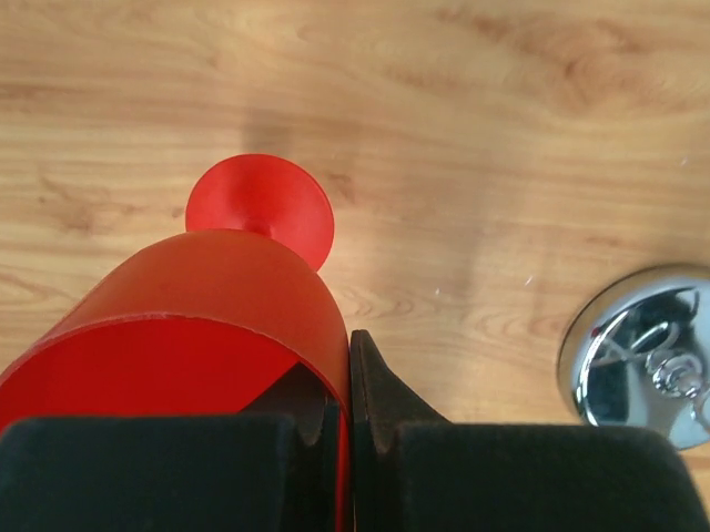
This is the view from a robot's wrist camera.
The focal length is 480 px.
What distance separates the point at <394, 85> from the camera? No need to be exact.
Approximately 30 centimetres
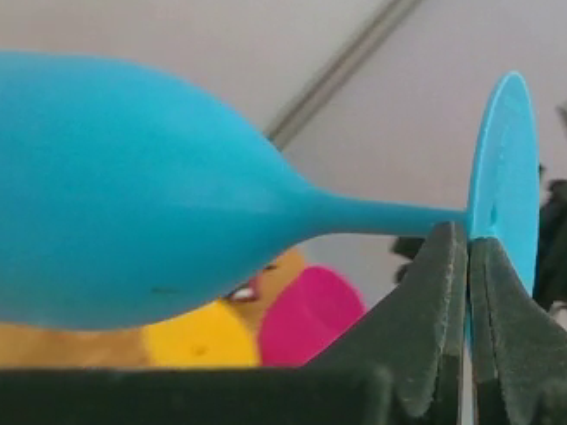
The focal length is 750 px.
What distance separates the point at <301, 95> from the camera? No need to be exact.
Approximately 105 centimetres
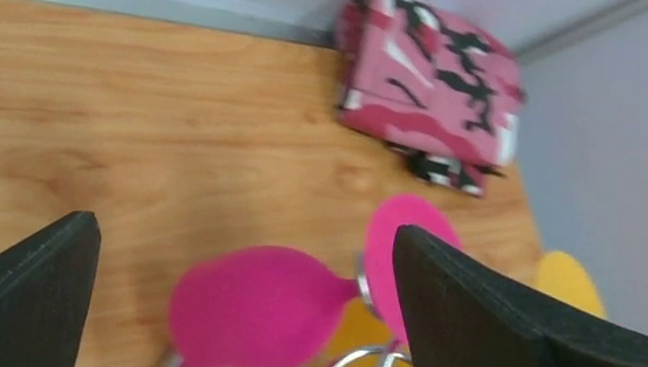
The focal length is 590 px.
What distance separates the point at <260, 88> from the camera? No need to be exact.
Approximately 59 centimetres
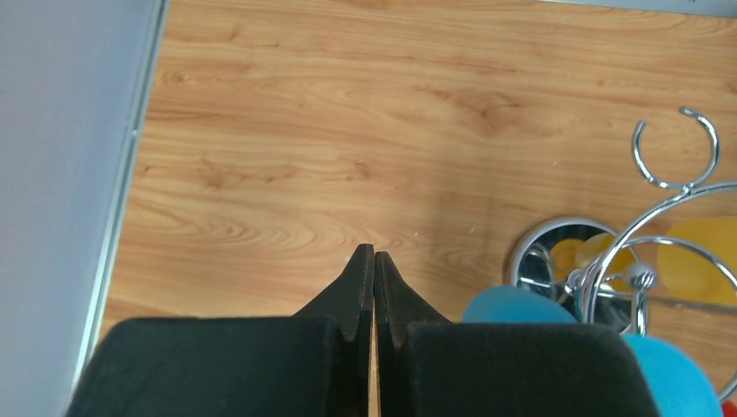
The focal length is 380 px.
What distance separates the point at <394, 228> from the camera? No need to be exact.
Approximately 44 centimetres
